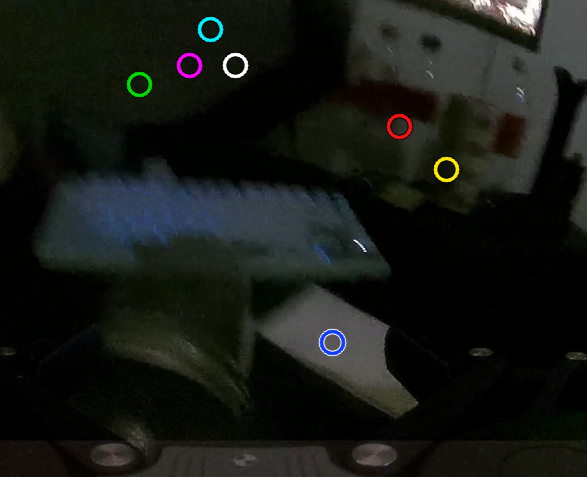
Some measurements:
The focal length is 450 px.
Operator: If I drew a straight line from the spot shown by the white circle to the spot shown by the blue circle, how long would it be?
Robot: around 15.5 in
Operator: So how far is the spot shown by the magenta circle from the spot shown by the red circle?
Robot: around 13.6 in
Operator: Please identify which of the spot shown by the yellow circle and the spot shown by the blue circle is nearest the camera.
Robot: the spot shown by the blue circle
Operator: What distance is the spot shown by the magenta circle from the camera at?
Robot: around 21.2 in
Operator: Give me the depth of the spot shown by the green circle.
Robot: around 20.7 in
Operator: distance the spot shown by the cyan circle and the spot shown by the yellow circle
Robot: around 14.6 in
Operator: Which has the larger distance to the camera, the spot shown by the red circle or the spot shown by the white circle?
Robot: the spot shown by the red circle
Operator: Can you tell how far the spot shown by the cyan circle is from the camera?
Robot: around 20.7 in
